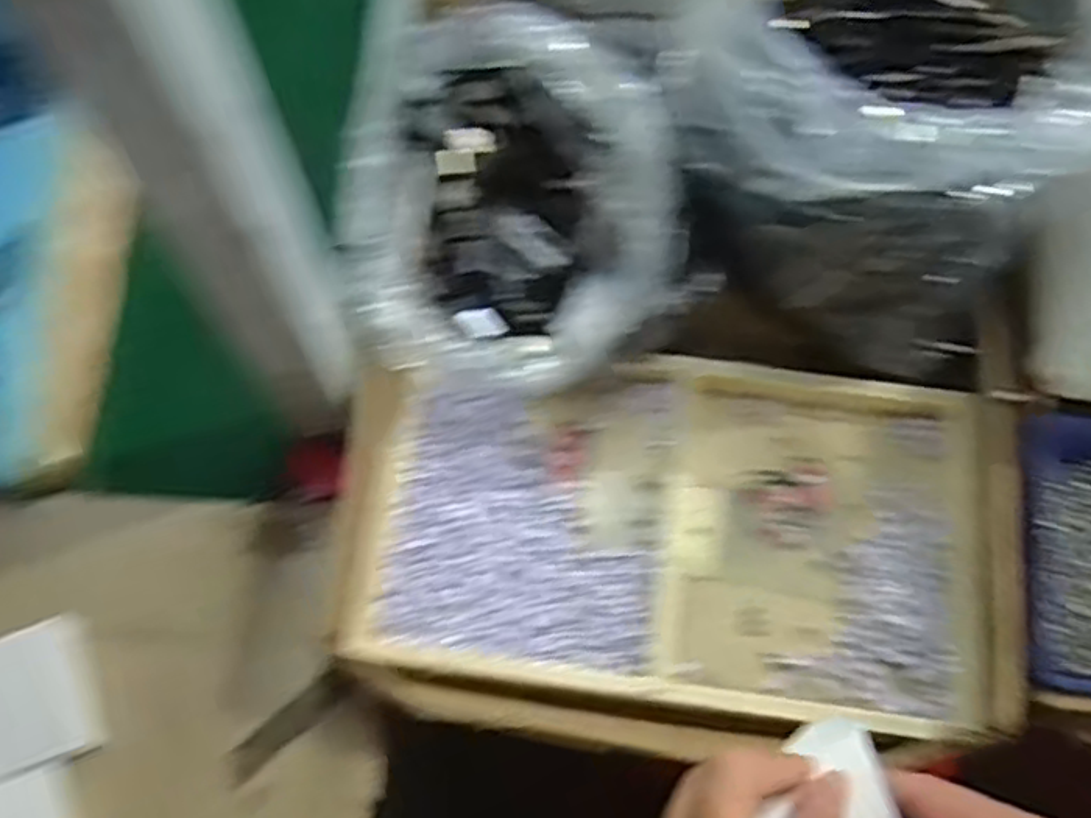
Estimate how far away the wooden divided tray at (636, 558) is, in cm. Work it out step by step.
Opposite edges: (334, 558), (1021, 558)
Real size ≈ 37.4 cm
Size in pixels = 1021 − 334 = 687 px
Focal length ≈ 920 px
Depth = focal length × real size / size in pixels = 920 × 37.4 / 687 = 50.1 cm
